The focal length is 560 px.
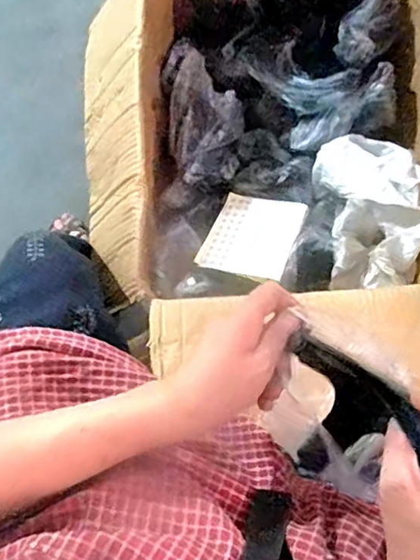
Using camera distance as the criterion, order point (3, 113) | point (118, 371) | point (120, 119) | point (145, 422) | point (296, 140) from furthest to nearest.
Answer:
point (3, 113), point (296, 140), point (120, 119), point (118, 371), point (145, 422)

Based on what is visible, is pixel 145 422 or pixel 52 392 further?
pixel 52 392

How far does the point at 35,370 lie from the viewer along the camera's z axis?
1.582 ft

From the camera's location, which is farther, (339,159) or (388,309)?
(339,159)

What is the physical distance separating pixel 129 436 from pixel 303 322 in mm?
166

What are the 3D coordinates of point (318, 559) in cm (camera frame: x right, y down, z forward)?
(7.9, 20.3, 38.9)

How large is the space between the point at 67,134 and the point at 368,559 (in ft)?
3.577

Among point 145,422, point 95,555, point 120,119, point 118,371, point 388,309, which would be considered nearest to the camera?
point 95,555

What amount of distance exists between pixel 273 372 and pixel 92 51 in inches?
24.65

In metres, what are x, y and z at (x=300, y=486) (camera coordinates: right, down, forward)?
(0.077, 0.176, 0.463)

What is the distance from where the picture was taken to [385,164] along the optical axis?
0.778 metres

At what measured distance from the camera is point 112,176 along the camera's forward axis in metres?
0.766

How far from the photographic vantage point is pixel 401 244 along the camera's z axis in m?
0.734

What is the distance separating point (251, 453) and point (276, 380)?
0.101 metres

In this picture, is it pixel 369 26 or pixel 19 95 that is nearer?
pixel 369 26

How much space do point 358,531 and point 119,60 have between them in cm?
63.9

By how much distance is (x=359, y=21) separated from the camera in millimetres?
812

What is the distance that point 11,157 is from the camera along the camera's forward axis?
1.255 metres

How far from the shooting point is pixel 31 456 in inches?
14.47

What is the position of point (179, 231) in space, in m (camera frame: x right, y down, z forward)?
(-0.040, -0.063, 0.766)

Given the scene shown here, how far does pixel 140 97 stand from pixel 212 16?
193 millimetres

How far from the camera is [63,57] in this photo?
1280mm

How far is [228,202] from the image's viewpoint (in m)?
0.807
